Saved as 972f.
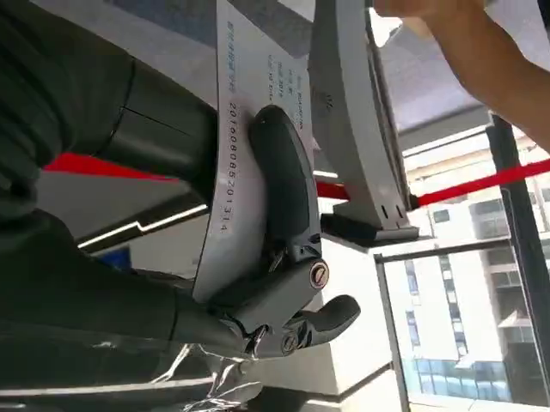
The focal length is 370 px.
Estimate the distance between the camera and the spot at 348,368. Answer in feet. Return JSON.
{"estimate_ft": 10.1}
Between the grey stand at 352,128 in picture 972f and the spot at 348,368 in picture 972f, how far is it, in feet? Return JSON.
{"estimate_ft": 8.2}
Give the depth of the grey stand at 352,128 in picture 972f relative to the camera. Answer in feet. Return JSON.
{"estimate_ft": 4.1}
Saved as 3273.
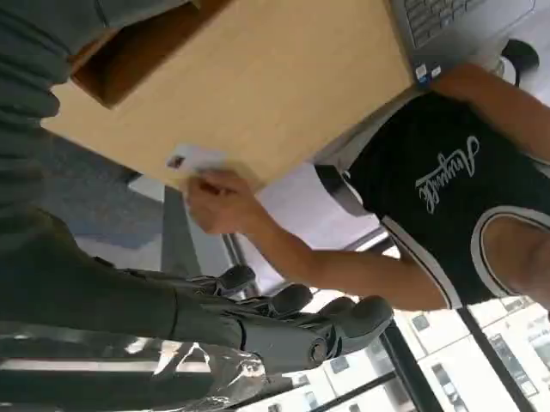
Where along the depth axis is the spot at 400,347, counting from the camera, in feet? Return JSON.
{"estimate_ft": 10.5}
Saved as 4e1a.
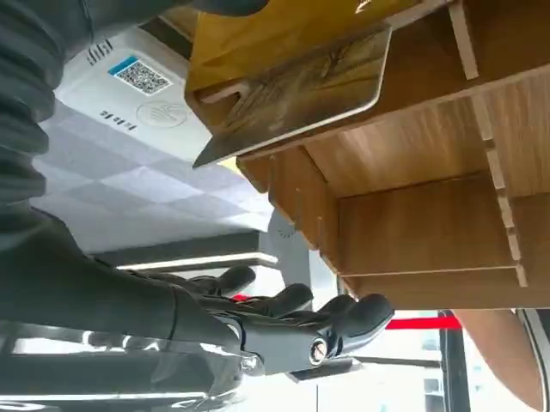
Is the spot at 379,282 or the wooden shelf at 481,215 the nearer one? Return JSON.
{"estimate": "wooden shelf at 481,215"}
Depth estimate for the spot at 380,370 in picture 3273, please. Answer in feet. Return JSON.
{"estimate_ft": 11.0}
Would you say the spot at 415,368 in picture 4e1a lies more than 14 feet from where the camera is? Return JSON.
{"estimate": false}
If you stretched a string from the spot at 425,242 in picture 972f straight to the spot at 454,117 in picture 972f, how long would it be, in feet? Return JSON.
{"estimate_ft": 4.1}
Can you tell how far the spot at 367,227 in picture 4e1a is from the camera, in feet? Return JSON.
{"estimate_ft": 0.7}
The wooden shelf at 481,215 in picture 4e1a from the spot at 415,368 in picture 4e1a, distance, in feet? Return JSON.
{"estimate_ft": 12.3}
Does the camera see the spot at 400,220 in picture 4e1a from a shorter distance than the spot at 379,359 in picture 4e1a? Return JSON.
{"estimate": true}
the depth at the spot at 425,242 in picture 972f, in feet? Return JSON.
{"estimate_ft": 11.9}
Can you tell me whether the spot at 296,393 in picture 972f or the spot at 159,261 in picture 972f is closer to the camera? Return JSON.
{"estimate": "spot at 296,393 in picture 972f"}
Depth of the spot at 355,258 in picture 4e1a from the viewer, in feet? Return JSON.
{"estimate_ft": 0.7}
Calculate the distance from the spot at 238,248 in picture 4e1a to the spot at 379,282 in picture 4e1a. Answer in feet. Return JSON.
{"estimate_ft": 11.3}
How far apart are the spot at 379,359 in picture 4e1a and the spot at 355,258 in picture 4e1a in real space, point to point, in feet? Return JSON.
{"estimate_ft": 12.4}
